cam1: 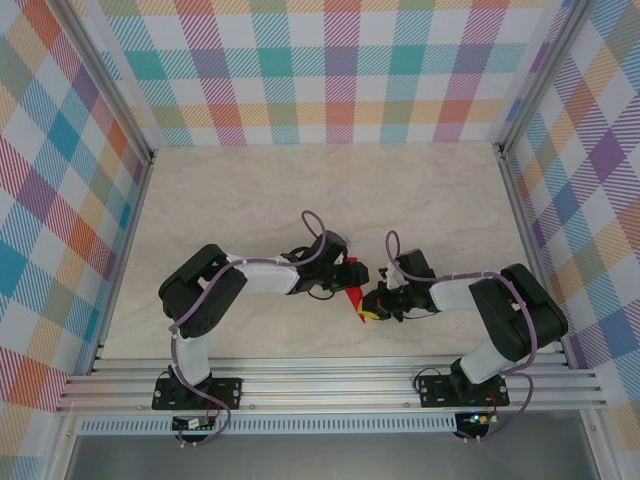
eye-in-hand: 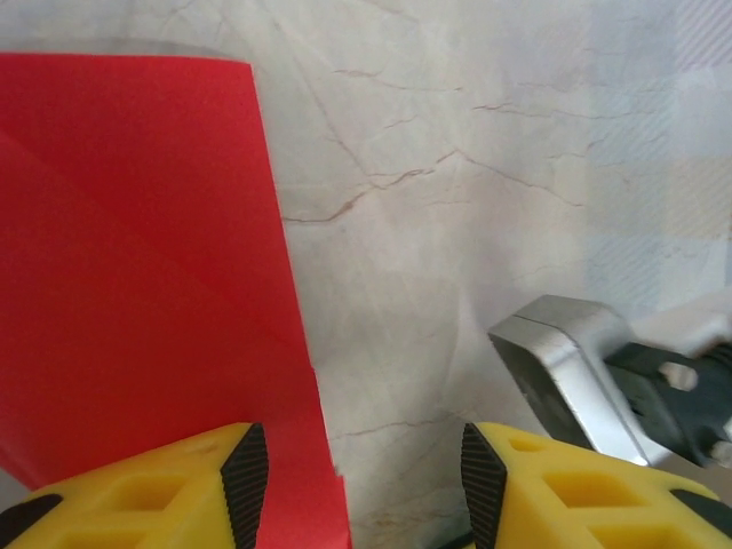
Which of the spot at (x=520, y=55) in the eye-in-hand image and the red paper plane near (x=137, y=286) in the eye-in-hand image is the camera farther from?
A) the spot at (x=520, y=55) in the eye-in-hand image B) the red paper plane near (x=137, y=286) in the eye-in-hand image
A)

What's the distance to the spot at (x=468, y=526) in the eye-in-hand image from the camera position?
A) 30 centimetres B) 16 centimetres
B)

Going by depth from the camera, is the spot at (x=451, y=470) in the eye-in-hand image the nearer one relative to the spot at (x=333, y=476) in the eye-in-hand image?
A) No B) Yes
A)

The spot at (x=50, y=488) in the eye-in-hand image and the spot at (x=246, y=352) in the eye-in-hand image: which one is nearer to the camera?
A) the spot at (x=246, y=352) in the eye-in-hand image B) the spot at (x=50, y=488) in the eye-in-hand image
B)

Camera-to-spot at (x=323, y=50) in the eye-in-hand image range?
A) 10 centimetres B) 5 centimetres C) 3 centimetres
A)

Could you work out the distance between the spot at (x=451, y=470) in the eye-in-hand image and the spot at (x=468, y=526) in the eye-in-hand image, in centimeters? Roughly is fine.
3 centimetres

